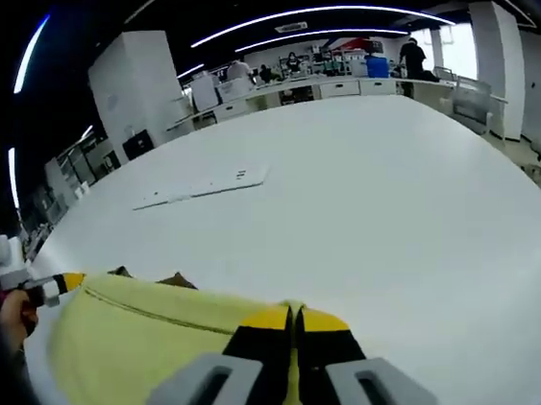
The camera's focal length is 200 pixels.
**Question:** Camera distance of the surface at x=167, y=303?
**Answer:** 132 millimeters

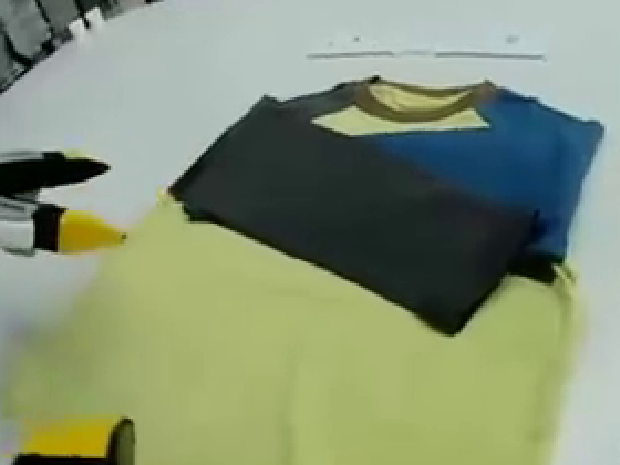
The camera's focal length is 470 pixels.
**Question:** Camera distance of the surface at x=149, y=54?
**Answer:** 898 millimeters

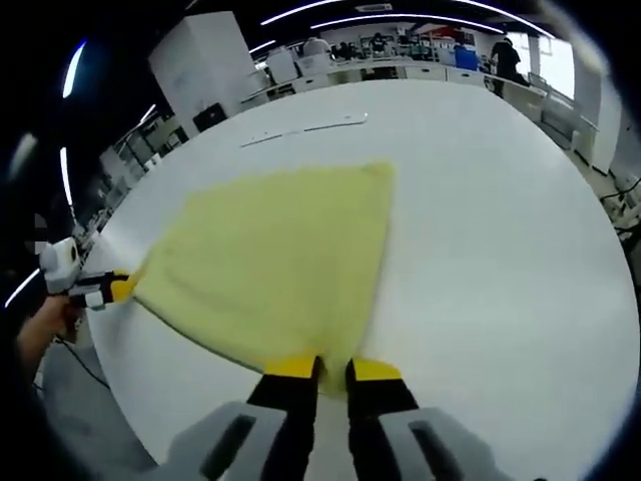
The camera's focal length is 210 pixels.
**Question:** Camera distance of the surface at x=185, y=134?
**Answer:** 2239 millimeters

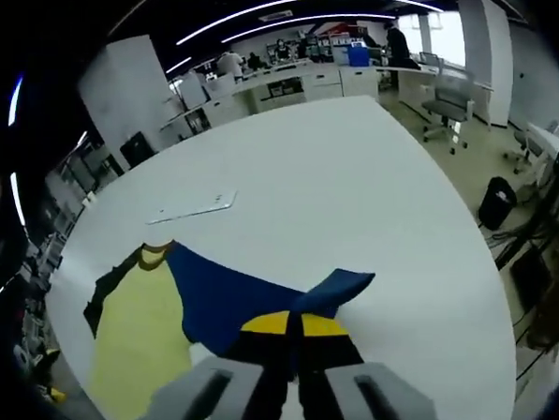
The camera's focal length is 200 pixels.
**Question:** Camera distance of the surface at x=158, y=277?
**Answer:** 318 millimeters

